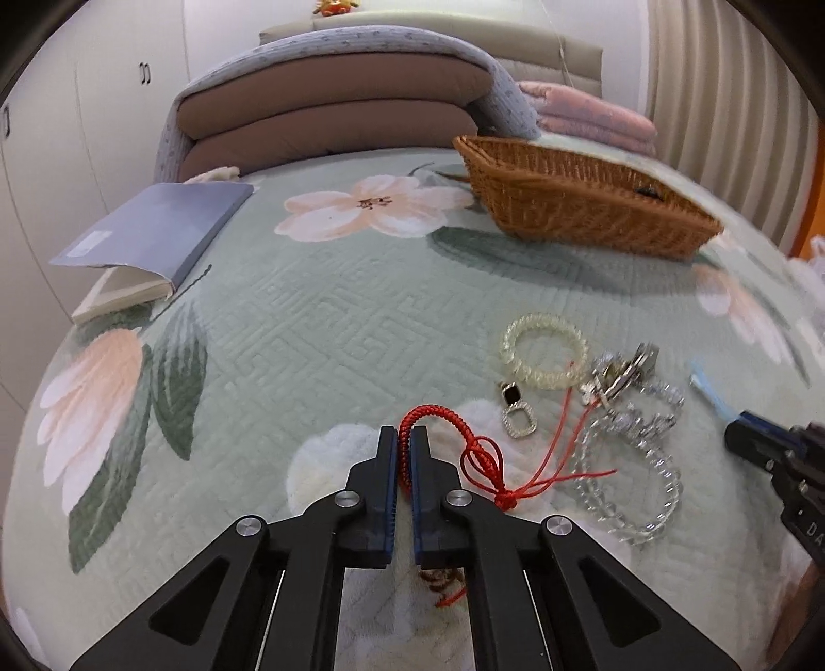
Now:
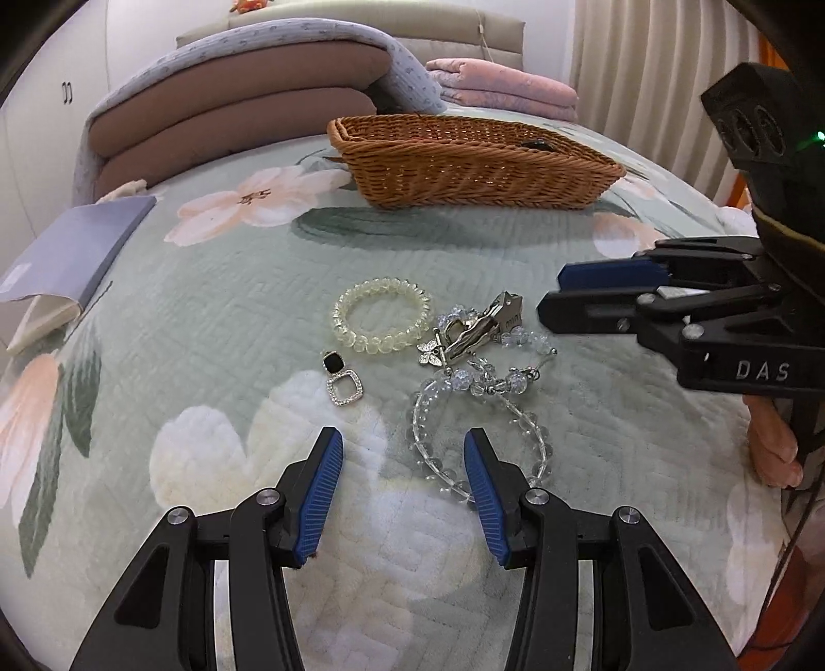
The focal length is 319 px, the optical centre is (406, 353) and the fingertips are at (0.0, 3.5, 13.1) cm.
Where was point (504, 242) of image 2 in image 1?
[629, 289]
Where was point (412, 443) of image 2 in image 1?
[579, 476]
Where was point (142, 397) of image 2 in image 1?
[271, 403]
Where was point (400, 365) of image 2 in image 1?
[566, 402]
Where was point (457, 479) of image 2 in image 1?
[615, 512]
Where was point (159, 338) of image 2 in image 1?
[288, 339]
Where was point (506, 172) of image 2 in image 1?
[629, 219]
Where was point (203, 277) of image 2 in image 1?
[336, 280]
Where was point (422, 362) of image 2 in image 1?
[584, 402]
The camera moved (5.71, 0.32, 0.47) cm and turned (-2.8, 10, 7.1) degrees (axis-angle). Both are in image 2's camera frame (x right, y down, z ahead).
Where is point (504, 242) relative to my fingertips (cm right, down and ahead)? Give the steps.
In image 1: (629, 289)
Lens distortion: too large to triangulate
Depth by eye ≈ 22.0 cm
Right of the camera ≈ 7.3 cm
Down from the camera ≈ -8.2 cm
From the fingertips = (right, down, depth) − fingertips = (7.3, -8.2, 22.0) − (0.0, 3.5, 13.1) = (7.3, -11.7, 8.9) cm
Between the fingers? no
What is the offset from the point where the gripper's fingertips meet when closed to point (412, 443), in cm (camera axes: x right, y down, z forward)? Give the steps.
In image 1: (579, 476)
Lens distortion: too large to triangulate
Depth by eye ≈ 12.4 cm
Right of the camera = (x − centre x) × depth / focal length = (412 − 406) × 12.4 / 319 = 0.2 cm
Down from the camera = (y − centre y) × depth / focal length = (443 − 353) × 12.4 / 319 = 3.5 cm
From the fingertips = (right, down, depth) − fingertips = (0.2, 3.5, 12.4) − (0.0, 3.5, 13.1) = (0.2, 0.0, -0.7) cm
Between the fingers? yes
